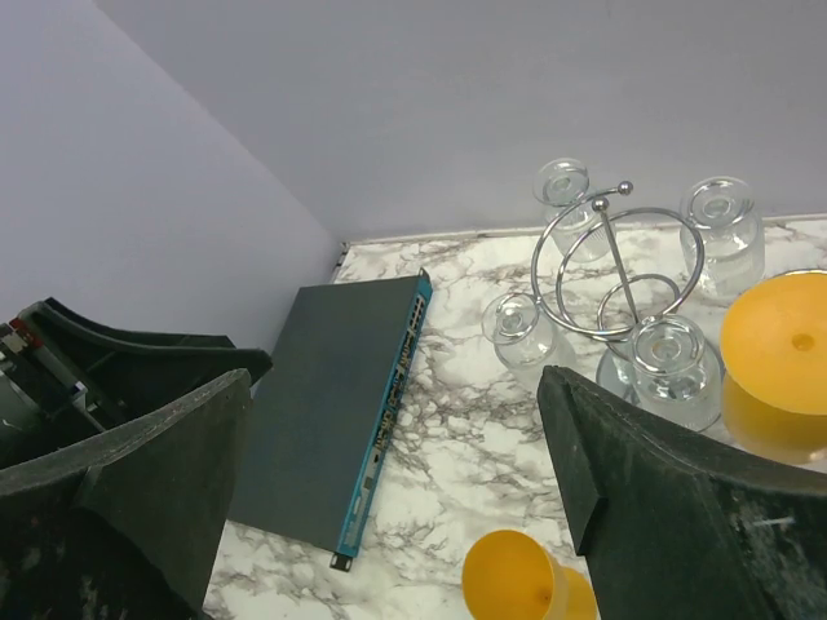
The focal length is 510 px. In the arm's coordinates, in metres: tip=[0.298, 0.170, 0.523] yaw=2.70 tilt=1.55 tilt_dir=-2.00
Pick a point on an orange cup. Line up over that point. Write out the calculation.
Orange cup: pixel (512, 580)
Spot straight below the gripper: (661, 615)
Offset right in the image ≈ -0.110 m
Offset up in the image ≈ 0.022 m
Image right, in the arm's axes = (cos(yaw), sin(yaw)) = (cos(2.70), sin(2.70)) = (-0.904, 0.427)
Image up, in the arm's axes = (-sin(yaw), cos(yaw)) = (-0.427, -0.904)
Move = offset right * image right + offset up * image up = -0.110 * (-0.904, 0.427) + 0.022 * (-0.427, -0.904) = (0.090, -0.067) m
Target = tip + move = (0.298, 0.170) + (0.090, -0.067) = (0.388, 0.103) m
Length of the move = sqrt(0.090^2 + (-0.067)^2) = 0.112 m
Lined up before the move (within 0.02 m)? 0.112 >= 0.02, so no
